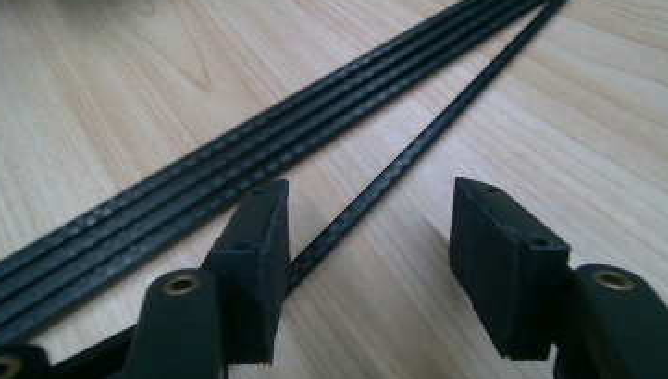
> Of the spot at 383,37 and the spot at 19,230, which has the smaller depth?
a) the spot at 19,230
b) the spot at 383,37
a)
> how far behind the spot at 419,342, depth-wise, is the spot at 143,174? Use mm. No need to be exact.
26 mm
> distance camera the spot at 506,110
a) 78 mm
b) 129 mm
c) 28 mm
d) 47 mm
b)
> Is the spot at 121,135 nearer than 300 mm to the camera or not?
a) No
b) Yes
b)
